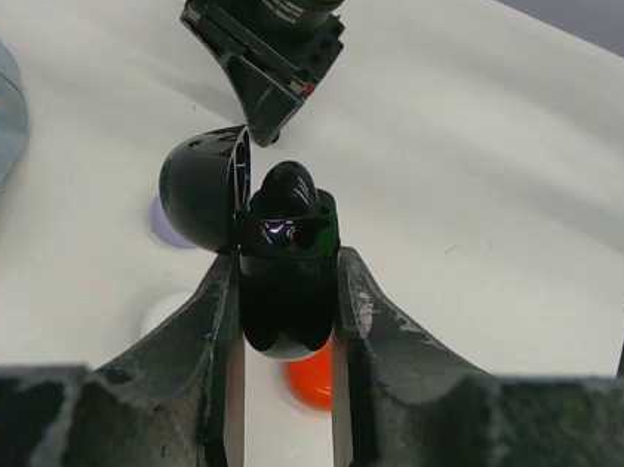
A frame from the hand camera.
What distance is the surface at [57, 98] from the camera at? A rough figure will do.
17 in
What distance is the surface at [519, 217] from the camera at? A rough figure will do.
18 in
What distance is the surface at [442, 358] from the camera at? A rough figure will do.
3 in
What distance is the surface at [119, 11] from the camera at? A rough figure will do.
21 in
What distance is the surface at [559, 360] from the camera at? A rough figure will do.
15 in
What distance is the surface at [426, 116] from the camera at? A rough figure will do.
20 in
